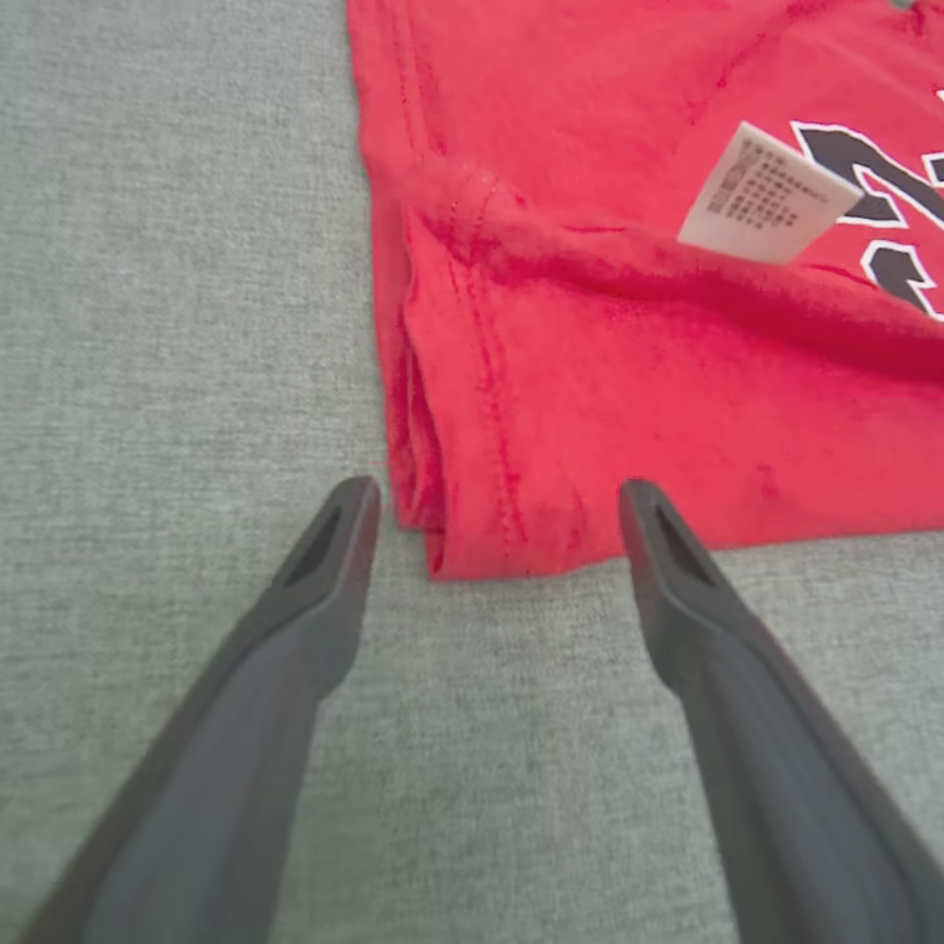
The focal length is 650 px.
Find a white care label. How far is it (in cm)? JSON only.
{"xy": [766, 194], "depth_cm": 13.4}
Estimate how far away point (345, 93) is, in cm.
16.3
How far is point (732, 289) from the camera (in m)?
0.152
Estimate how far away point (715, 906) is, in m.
0.121
